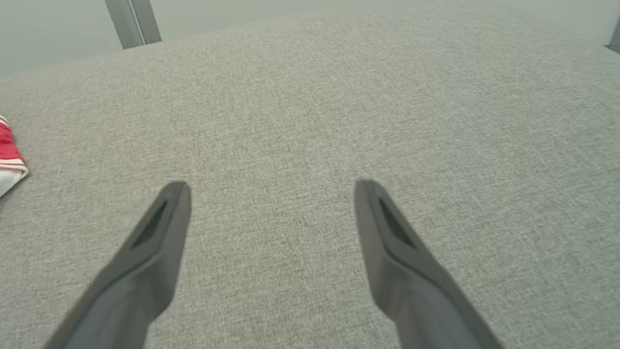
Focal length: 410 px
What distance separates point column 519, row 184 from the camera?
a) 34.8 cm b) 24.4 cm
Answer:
b)
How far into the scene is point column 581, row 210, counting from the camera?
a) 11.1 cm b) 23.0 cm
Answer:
b)
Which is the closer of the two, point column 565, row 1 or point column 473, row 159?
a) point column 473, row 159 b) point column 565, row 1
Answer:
a)
